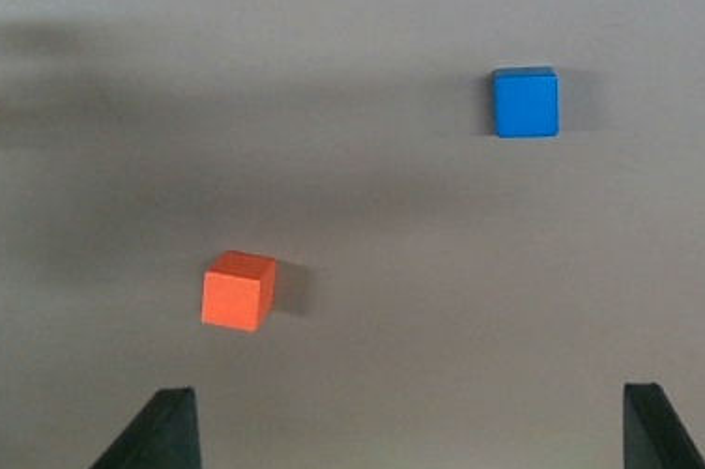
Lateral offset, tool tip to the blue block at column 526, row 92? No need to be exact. Right by 3 inches
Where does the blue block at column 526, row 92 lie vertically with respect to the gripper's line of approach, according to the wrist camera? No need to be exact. Up by 2 inches
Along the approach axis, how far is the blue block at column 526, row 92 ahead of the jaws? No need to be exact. About 16 inches
